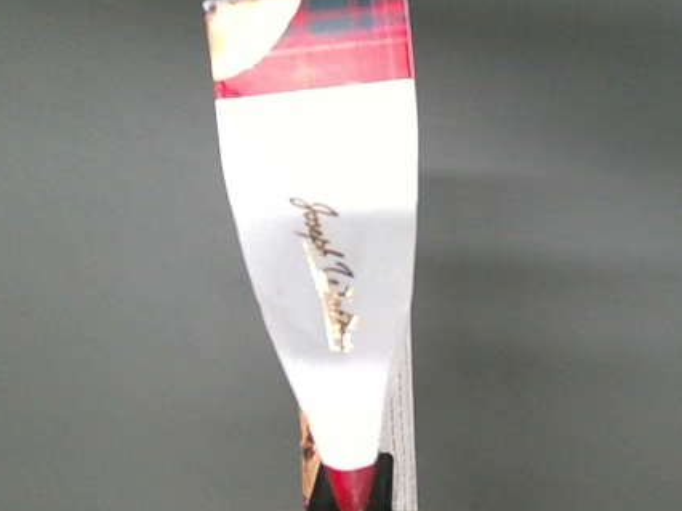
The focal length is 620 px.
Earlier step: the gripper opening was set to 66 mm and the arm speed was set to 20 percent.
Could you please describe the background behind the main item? The background is a plain, dark grey surface with soft shadows.
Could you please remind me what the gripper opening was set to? 66 mm
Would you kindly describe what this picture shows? The picture shows a red, white and tartan package with gold handwriting-style lettering, seen close up against a plain grey background.
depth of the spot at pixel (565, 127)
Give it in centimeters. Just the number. 40.7
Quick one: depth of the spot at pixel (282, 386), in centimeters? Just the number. 44.0
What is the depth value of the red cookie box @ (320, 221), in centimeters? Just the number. 12.8
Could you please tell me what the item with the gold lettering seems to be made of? It seems to be made of thin printed card or paper.
